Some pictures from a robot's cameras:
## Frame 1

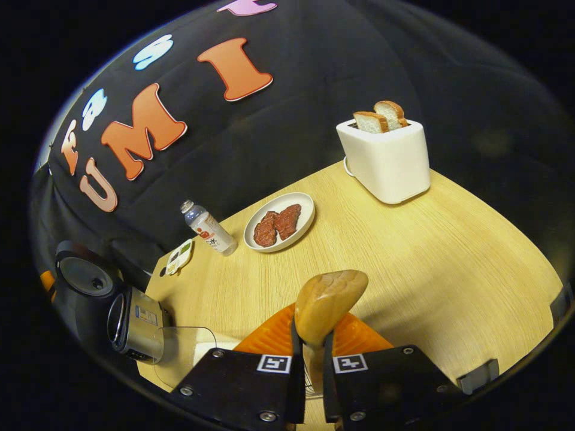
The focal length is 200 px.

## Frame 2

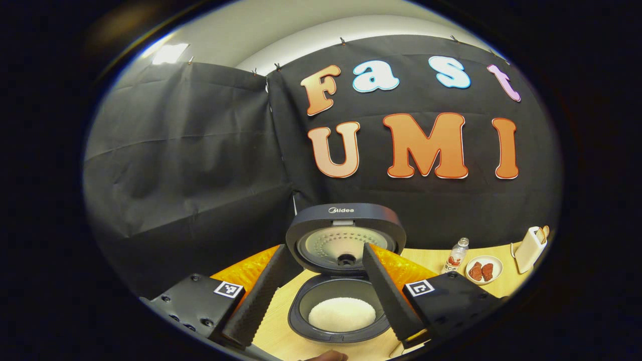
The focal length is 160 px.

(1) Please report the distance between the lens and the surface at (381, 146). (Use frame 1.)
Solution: 26cm
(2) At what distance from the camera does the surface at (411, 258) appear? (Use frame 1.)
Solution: 24cm
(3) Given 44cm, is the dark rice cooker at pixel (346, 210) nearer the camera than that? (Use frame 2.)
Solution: yes
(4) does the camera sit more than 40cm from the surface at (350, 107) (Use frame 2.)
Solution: yes
